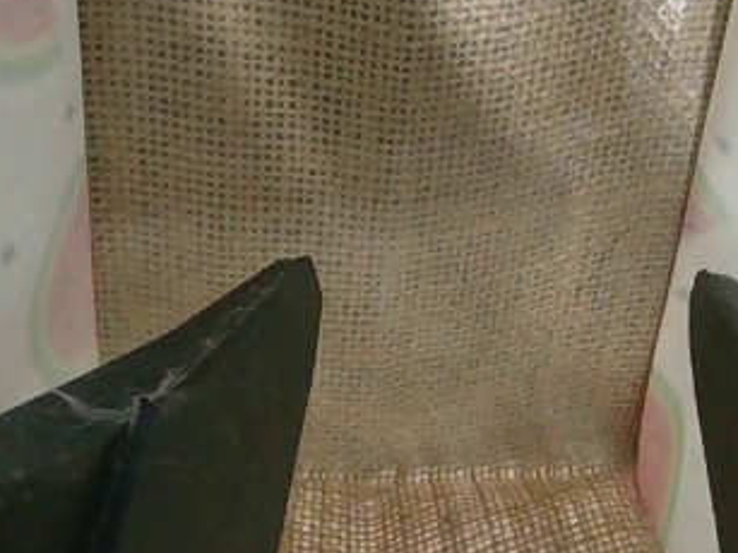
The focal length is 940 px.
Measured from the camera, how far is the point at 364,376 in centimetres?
20.5

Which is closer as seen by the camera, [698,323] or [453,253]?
[698,323]

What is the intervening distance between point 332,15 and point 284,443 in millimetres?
72

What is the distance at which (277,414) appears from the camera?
13.2 centimetres

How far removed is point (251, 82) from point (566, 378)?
9.5 cm

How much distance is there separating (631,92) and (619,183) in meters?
0.02

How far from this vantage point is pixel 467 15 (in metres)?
0.16

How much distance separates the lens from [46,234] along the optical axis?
163 mm

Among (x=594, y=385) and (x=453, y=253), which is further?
(x=594, y=385)

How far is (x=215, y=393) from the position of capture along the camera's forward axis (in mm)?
106

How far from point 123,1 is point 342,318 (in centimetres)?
7.4

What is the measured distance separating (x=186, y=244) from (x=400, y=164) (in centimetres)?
4.4

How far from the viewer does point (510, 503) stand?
20.3 centimetres

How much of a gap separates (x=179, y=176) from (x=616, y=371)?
102 millimetres

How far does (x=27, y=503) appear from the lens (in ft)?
0.22

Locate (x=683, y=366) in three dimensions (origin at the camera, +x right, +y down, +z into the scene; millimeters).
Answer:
(65, 19, 192)

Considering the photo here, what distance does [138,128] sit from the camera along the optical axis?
17.3 centimetres

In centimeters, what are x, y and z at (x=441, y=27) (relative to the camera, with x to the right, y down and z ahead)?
(1.2, -4.3, 16.2)

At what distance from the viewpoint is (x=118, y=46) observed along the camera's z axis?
165 millimetres

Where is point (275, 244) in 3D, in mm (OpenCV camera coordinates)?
(-18, -7, 187)

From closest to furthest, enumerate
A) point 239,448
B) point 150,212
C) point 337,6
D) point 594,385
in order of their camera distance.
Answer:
point 239,448 < point 337,6 < point 150,212 < point 594,385

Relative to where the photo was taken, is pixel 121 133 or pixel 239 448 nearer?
pixel 239 448

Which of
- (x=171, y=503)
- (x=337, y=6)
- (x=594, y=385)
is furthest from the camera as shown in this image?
(x=594, y=385)
